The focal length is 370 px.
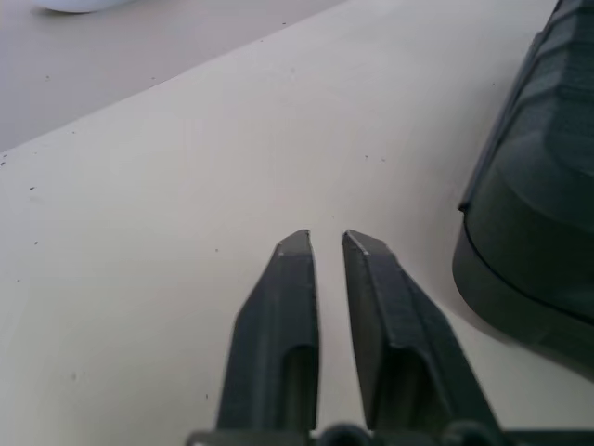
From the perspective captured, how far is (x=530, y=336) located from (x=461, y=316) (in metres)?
0.022

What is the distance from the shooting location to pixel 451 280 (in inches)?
5.55

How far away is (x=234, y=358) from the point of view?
0.062 metres

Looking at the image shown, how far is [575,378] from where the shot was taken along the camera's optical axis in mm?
118

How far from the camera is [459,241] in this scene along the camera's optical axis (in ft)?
0.442

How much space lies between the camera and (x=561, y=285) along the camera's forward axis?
0.337 ft

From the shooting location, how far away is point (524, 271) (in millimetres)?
109

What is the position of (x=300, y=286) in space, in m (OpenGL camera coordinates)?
(0.001, -0.012, -0.070)

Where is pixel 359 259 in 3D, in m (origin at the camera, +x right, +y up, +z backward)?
(0.013, -0.008, -0.080)

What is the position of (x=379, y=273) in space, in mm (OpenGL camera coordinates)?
(16, -10, -73)

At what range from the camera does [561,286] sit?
0.337ft

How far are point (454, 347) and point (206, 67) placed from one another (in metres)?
0.281

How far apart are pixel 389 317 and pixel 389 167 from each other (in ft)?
0.431

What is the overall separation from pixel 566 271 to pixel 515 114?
0.061 meters

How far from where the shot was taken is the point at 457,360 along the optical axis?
6.2 centimetres

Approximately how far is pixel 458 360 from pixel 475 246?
7.2 centimetres

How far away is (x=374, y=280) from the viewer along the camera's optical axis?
0.071 metres
